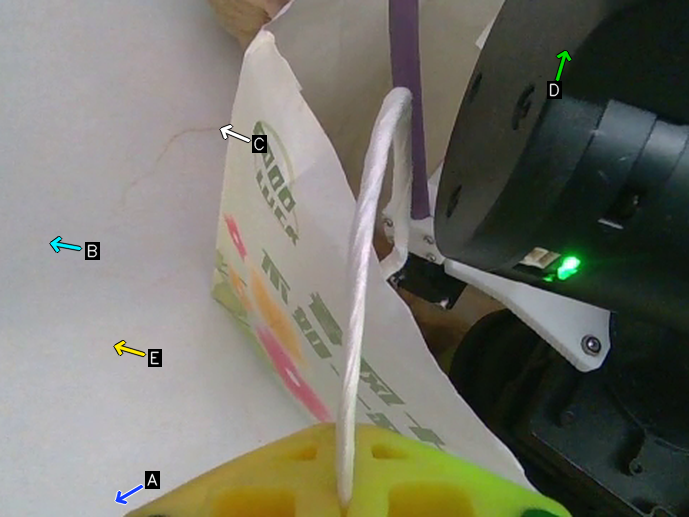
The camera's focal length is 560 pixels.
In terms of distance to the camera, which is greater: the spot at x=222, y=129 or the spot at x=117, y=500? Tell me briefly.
It's the spot at x=222, y=129.
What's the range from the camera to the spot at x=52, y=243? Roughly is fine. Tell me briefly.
36 cm, roughly.
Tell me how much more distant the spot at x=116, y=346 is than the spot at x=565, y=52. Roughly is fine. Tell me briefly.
28 cm more distance.
